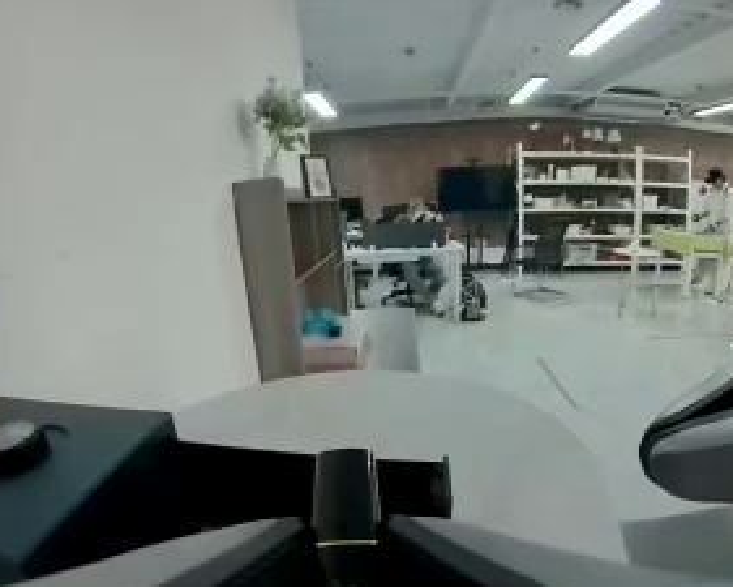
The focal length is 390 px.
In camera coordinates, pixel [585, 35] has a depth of 269.0 centimetres.
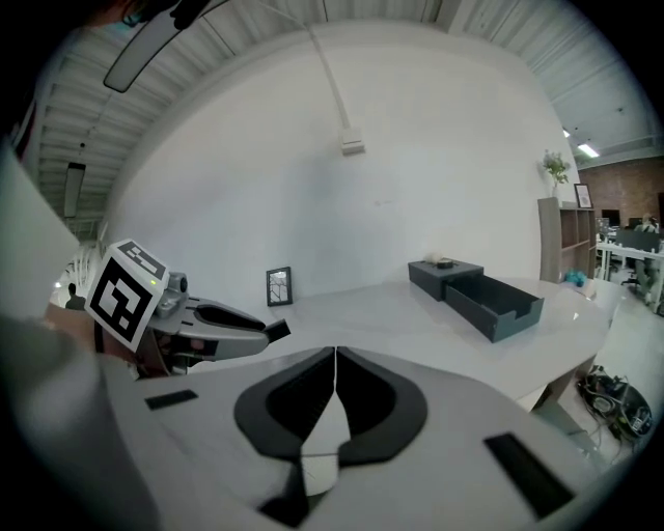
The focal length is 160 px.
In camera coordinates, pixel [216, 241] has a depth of 65.3 centimetres.
